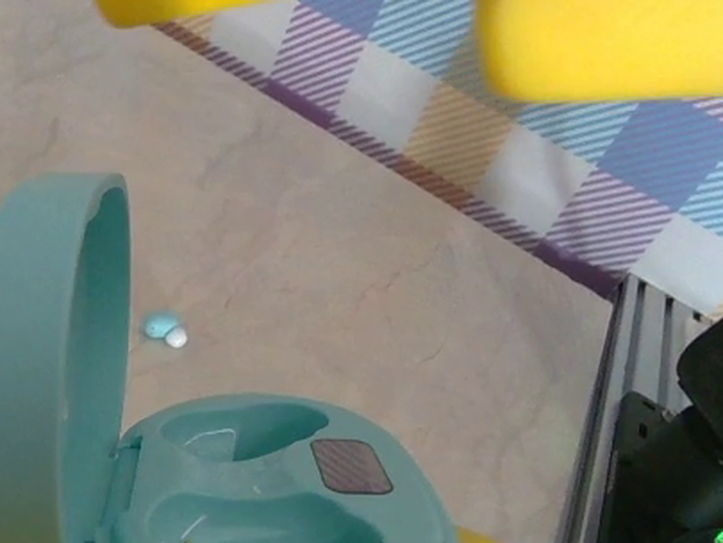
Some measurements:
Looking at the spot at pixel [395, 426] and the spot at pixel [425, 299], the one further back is the spot at pixel [425, 299].
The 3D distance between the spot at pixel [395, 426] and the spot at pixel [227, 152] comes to 0.297 meters.
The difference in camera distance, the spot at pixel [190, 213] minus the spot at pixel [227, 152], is -0.092 meters.
